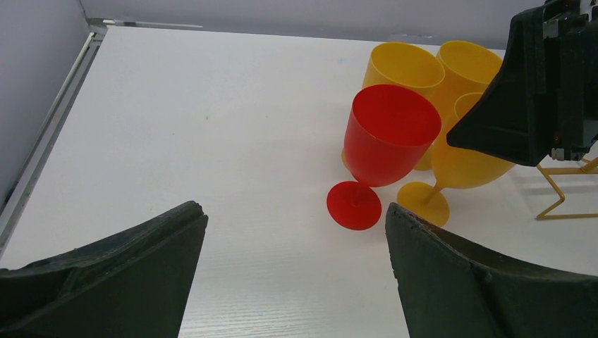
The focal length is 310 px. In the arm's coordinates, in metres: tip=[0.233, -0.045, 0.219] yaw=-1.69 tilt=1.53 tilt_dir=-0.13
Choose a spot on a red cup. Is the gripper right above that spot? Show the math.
Red cup: at (395, 123)
Going straight down, the gripper lands at: (273, 309)
Gap right in the picture ≈ 0.111 m
Gap up in the picture ≈ 0.157 m
Picture right, in the arm's axes = (cos(yaw), sin(yaw)) = (cos(-1.69), sin(-1.69)) = (-0.119, -0.993)
Picture up, in the arm's axes = (-sin(yaw), cos(yaw)) = (0.993, -0.119)
Move = gap right × picture right + gap up × picture up = 0.111 × (-0.119, -0.993) + 0.157 × (0.993, -0.119) = (0.143, -0.129) m
Target = tip + move = (0.233, -0.045) + (0.143, -0.129) = (0.376, -0.174) m
Length of the move = √(0.143² + (-0.129)²) = 0.193 m
Lined up (within 0.02 m)? 0.193 ≥ 0.02, so no
